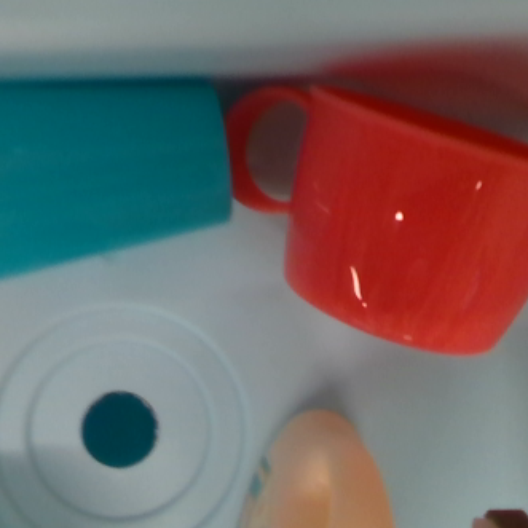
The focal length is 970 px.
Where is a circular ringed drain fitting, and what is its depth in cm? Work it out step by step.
Pixel: (118, 429)
Edge pixels: (29, 520), (206, 343)
Apparent span = √((206 - 29)² + (520 - 343)²) = 250 px
True span ≈ 5.8 cm
Distance = focal length × true span / apparent span = 970 × 5.8 / 250 = 22.5 cm
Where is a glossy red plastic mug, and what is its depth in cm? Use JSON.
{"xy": [434, 233], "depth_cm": 17.7}
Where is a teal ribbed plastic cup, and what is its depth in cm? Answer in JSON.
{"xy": [86, 193], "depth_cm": 19.0}
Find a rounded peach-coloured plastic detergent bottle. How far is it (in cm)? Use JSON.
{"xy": [323, 504], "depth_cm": 18.0}
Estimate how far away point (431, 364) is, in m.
0.230
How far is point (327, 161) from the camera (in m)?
0.187
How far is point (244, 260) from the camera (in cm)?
22.6
